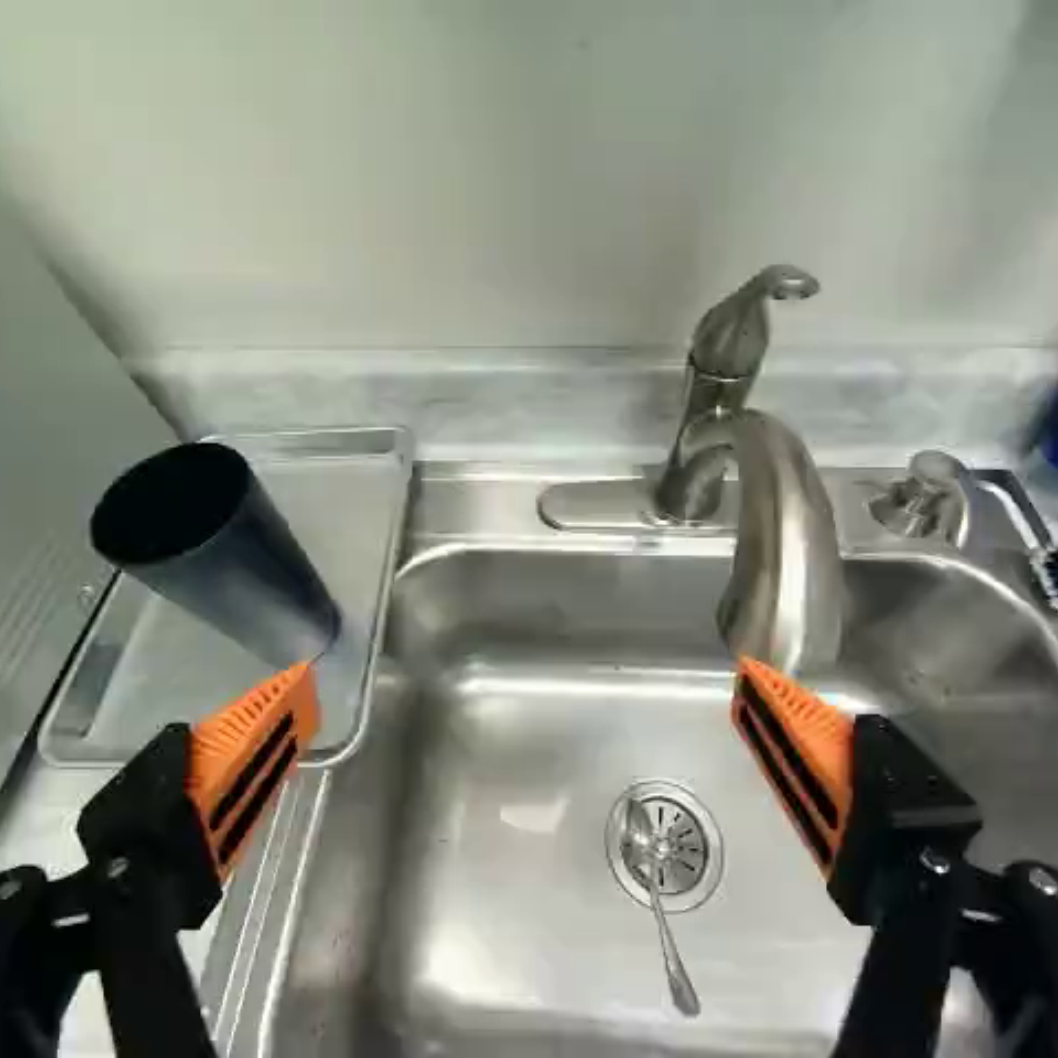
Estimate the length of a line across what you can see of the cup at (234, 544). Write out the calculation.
Actual span ≈ 8.4 cm
Endpoints: (191, 613), (268, 492)
Span in pixels = √((268 - 191)² + (613 - 492)²) = 143 px
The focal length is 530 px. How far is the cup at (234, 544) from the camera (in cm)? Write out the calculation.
Distance from the camera = focal length · actual span / span in pixels = 530 · 8.4 / 143 = 31.1 cm
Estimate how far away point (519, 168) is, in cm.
36.1
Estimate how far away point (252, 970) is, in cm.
30.7
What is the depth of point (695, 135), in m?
0.34
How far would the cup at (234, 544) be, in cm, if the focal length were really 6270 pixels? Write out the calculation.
Distance from the camera = focal length · actual span / span in pixels = 6270 · 8.4 / 143 = 368.3 cm
